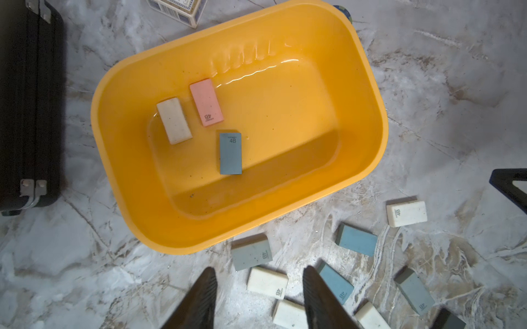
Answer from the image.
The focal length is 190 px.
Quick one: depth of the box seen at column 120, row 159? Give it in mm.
approx. 163 mm
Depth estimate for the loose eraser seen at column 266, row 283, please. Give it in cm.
approx. 21.0 cm
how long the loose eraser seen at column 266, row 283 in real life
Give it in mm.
approx. 44 mm
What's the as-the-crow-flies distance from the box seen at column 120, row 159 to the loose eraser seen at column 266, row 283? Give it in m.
approx. 0.189 m
